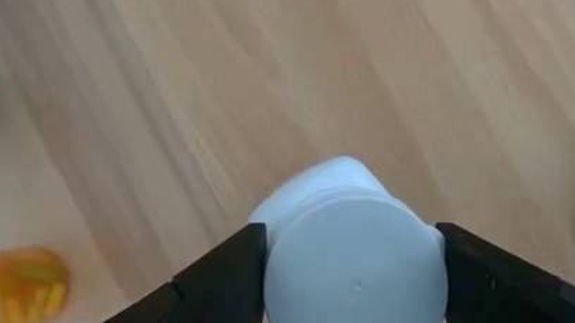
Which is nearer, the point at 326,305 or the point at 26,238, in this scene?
the point at 326,305

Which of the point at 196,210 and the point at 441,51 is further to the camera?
the point at 196,210

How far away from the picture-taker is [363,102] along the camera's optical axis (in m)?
0.180

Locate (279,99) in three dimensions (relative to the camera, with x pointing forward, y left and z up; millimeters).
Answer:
(181, 3, 24)

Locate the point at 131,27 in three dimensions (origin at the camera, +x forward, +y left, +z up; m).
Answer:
(0.186, 0.062, 0.053)

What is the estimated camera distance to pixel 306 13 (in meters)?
0.183

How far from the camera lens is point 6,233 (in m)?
0.227

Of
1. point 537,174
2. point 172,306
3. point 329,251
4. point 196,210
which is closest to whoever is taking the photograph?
point 172,306

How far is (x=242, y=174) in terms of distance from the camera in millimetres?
180

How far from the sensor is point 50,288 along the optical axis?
8.21 inches

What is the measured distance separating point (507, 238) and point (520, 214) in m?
0.011

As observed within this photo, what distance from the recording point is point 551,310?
0.063 meters

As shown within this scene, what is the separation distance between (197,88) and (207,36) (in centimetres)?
2.1

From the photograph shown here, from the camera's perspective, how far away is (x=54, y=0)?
234 millimetres

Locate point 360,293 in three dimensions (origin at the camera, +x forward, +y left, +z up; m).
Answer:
(0.089, -0.014, -0.026)

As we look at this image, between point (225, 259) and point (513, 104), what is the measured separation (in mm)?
143

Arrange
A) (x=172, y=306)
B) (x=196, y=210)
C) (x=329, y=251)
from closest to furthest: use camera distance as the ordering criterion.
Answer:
(x=172, y=306)
(x=329, y=251)
(x=196, y=210)

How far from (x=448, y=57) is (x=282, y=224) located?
12.1 cm

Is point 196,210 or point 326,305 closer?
point 326,305

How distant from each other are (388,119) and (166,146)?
110 mm

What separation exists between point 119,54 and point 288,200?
0.539ft

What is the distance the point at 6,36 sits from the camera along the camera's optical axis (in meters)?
0.233

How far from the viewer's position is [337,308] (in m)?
0.088
